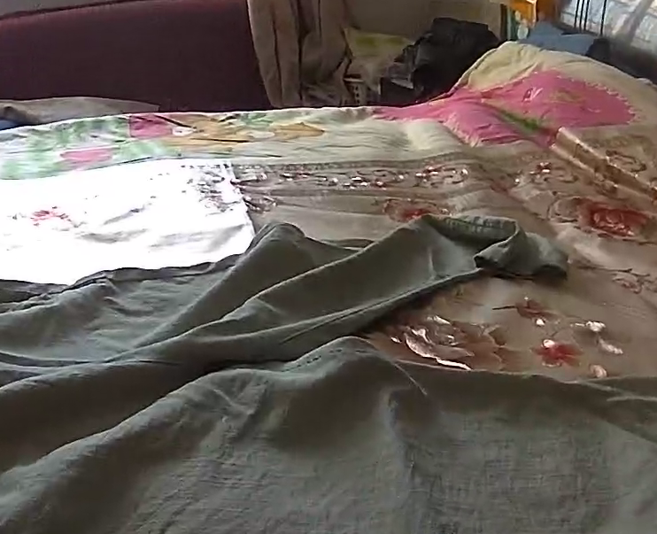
Q: How long would a straight line from point (71, 410) to the floral bedspread seen at (55, 221) be? Use millimetres. Roughly is fine. Use a full sentence. If something is missing from the image, reply "N/A".
A: Measured in 3D, the distance from point (71, 410) to the floral bedspread seen at (55, 221) is 395 mm.
Q: Compute the depth of point (82, 503) in camera coordinates. Use millimetres. Roughly is fine. Use a full sentence.
A: The distance between the camera and point (82, 503) comes out to 272 mm.
Q: Give the pixel coordinates of a maroon sofa. If something is missing from the image, reply "N/A".
A: (38, 51)
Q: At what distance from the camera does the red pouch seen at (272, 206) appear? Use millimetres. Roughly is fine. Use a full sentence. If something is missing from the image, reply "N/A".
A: N/A
